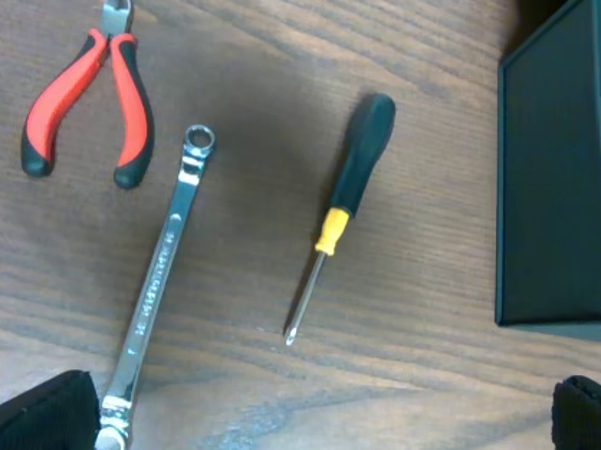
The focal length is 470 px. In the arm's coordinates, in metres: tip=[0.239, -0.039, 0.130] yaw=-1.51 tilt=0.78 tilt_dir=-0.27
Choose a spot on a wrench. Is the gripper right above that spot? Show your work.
Wrench: at (114, 437)
Where the gripper would land: (235, 378)
Offset right in the picture ≈ -0.052 m
Offset up in the picture ≈ -0.025 m
Picture right, in the arm's axes = (cos(yaw), sin(yaw)) = (cos(-1.51), sin(-1.51)) = (0.061, -0.998)
Picture up, in the arm's axes = (-sin(yaw), cos(yaw)) = (0.998, 0.061)
Move = offset right × picture right + offset up × picture up = -0.052 × (0.061, -0.998) + (-0.025) × (0.998, 0.061) = (-0.028, 0.050) m
New position = tip + move = (0.239, -0.039) + (-0.028, 0.050) = (0.211, 0.011) m
Length of the move = √((-0.028)² + 0.050²) = 0.057 m
Lined up (within 0.02 m)? 0.057 ≥ 0.02, so no
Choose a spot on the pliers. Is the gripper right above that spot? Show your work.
Pliers: at (69, 84)
Where the gripper would land: (235, 378)
Offset right in the picture ≈ -0.090 m
Offset up in the picture ≈ 0.138 m
Picture right, in the arm's axes = (cos(yaw), sin(yaw)) = (cos(-1.51), sin(-1.51)) = (0.061, -0.998)
Picture up, in the arm's axes = (-sin(yaw), cos(yaw)) = (0.998, 0.061)
Move = offset right × picture right + offset up × picture up = -0.090 × (0.061, -0.998) + 0.138 × (0.998, 0.061) = (0.132, 0.098) m
New position = tip + move = (0.239, -0.039) + (0.132, 0.098) = (0.371, 0.059) m
Length of the move = √(0.132² + 0.098²) = 0.164 m
Lined up (within 0.02 m)? 0.164 ≥ 0.02, so no
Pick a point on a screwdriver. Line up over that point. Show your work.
Screwdriver: at (373, 118)
Where the gripper would land: (235, 378)
Offset right in the picture ≈ 0.066 m
Offset up in the picture ≈ 0.140 m
Picture right, in the arm's axes = (cos(yaw), sin(yaw)) = (cos(-1.51), sin(-1.51)) = (0.061, -0.998)
Picture up, in the arm's axes = (-sin(yaw), cos(yaw)) = (0.998, 0.061)
Move = offset right × picture right + offset up × picture up = 0.066 × (0.061, -0.998) + 0.140 × (0.998, 0.061) = (0.144, -0.057) m
New position = tip + move = (0.239, -0.039) + (0.144, -0.057) = (0.383, -0.096) m
Length of the move = √(0.144² + (-0.057)²) = 0.155 m
Lined up to begin with (within 0.02 m)? 0.155 ≥ 0.02, so no
